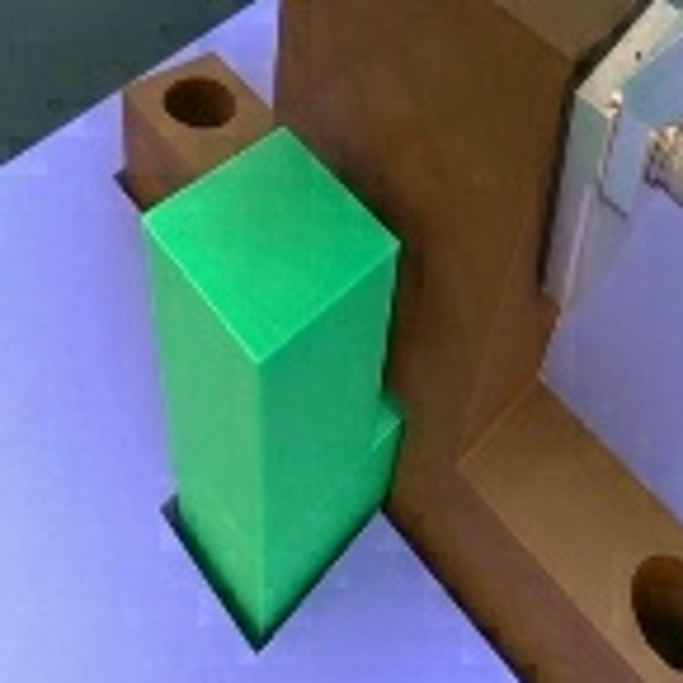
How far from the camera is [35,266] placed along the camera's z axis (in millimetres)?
197

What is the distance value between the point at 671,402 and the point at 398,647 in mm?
83

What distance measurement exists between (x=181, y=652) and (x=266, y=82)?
0.437 feet

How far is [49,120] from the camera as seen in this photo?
0.966ft

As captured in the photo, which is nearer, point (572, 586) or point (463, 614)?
point (572, 586)

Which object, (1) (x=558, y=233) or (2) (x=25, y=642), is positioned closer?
(1) (x=558, y=233)

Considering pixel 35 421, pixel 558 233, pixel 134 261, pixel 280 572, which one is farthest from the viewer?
pixel 134 261

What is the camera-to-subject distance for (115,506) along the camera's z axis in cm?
16.6

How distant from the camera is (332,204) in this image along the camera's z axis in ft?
0.402

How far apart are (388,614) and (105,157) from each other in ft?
0.422

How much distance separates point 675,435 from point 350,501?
8.2 cm

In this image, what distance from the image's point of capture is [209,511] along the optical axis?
14.6 centimetres

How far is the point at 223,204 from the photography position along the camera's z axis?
0.396ft

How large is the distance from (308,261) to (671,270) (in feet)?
0.412

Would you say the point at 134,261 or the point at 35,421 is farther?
the point at 134,261

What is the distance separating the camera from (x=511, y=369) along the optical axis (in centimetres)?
14.4

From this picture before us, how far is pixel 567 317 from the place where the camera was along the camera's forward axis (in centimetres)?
18.9

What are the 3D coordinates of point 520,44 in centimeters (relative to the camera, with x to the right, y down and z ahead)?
(2.6, -3.2, 10.2)

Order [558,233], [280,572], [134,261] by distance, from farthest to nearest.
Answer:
[134,261], [280,572], [558,233]

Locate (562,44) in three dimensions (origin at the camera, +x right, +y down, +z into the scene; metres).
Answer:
(0.031, -0.031, 0.098)

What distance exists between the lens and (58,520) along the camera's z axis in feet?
0.539

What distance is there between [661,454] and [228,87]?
135 mm

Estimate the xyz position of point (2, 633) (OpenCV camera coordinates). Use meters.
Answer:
(-0.066, 0.043, 0.153)
